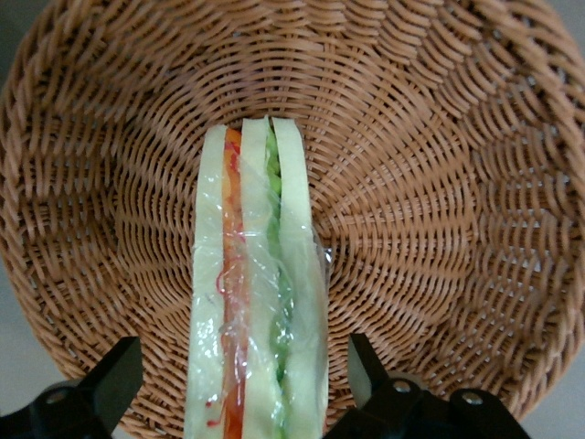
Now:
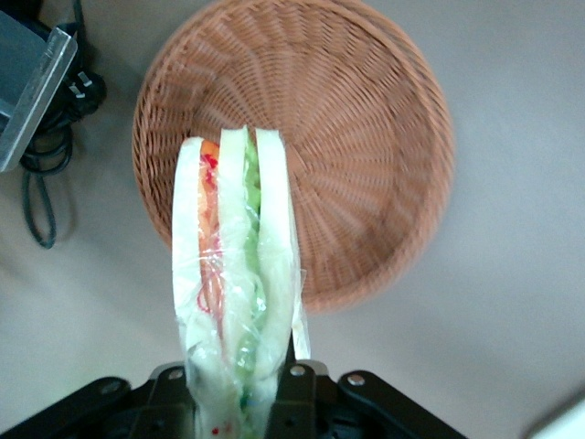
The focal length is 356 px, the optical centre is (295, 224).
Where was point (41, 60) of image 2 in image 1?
out of view
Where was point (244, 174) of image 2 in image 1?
moved
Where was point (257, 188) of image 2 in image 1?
moved
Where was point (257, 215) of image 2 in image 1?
moved
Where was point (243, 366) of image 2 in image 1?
moved
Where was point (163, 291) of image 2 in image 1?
hidden
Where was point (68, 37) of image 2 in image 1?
out of view
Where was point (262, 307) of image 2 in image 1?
moved
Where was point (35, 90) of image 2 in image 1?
out of view
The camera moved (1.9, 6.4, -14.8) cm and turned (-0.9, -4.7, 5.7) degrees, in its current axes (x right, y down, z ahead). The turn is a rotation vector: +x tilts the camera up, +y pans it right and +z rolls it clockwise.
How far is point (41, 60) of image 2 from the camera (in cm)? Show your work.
In image 1: out of view, so can't triangulate
Depth by eye: about 29.9 cm
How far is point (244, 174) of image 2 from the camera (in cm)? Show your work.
In image 1: it moved, so can't triangulate
Depth by eye: about 13.3 cm
